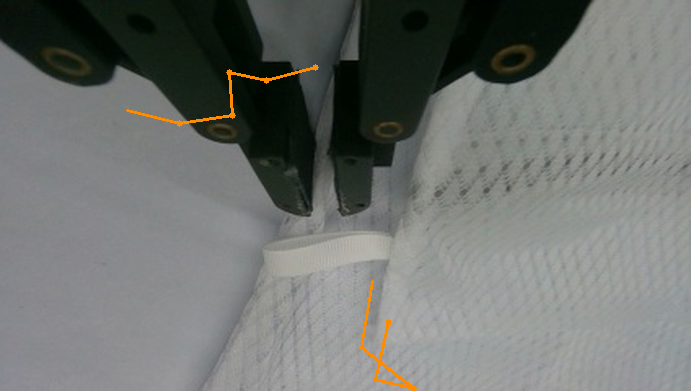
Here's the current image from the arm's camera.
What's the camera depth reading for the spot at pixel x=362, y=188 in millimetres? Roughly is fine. 85mm
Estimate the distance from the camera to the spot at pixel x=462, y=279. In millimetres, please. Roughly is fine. 129mm
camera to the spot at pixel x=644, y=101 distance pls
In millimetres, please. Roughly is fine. 111mm
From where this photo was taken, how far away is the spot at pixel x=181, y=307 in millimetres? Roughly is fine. 125mm
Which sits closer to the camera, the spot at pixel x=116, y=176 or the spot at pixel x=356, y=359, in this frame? The spot at pixel x=116, y=176
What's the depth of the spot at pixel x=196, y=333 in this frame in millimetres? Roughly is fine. 130mm
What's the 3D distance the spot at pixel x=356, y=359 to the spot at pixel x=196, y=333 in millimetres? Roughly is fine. 62mm
